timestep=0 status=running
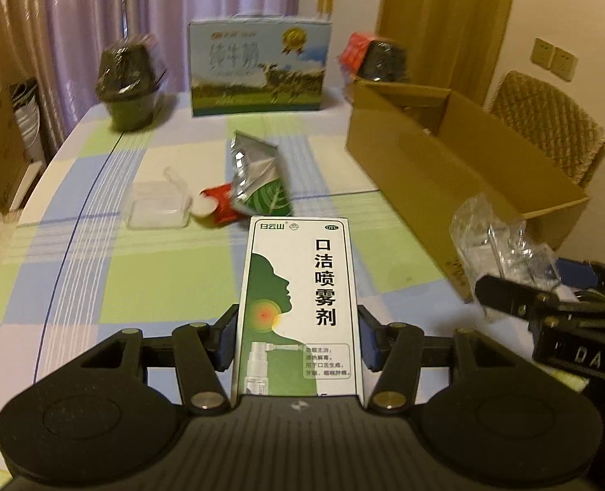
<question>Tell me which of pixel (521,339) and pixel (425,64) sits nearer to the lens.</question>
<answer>pixel (521,339)</answer>
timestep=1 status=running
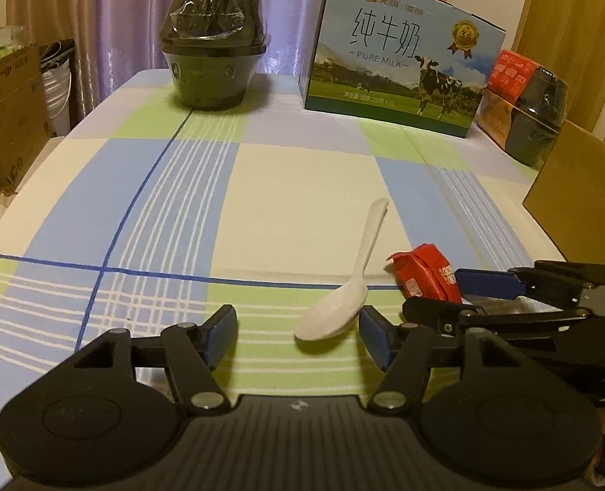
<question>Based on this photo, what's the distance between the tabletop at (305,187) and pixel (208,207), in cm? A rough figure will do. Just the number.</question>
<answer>8</answer>
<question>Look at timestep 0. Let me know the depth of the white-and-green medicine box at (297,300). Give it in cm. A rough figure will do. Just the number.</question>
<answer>14</answer>
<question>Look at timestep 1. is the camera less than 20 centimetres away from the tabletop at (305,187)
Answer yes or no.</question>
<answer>no</answer>
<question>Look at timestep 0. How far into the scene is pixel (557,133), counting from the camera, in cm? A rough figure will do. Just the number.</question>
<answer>62</answer>
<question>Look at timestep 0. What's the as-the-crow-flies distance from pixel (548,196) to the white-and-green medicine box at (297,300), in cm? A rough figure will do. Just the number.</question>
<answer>44</answer>
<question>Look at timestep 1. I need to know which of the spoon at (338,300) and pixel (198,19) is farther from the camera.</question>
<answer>pixel (198,19)</answer>
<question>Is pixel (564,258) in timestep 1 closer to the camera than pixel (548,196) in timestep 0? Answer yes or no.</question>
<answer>yes</answer>
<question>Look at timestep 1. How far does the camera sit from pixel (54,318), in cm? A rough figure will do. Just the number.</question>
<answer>14</answer>
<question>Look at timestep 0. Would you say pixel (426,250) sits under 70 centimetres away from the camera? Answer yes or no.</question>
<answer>yes</answer>
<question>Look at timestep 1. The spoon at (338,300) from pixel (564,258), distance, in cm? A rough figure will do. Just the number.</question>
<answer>30</answer>
